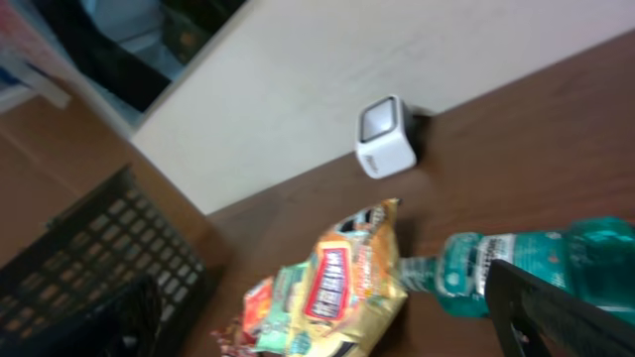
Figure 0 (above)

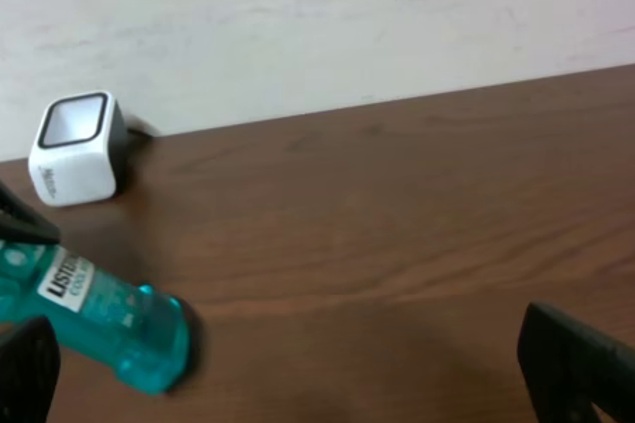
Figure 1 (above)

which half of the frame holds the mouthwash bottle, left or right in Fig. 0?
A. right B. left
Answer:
A
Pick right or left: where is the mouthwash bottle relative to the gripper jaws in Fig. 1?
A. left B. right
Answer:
A
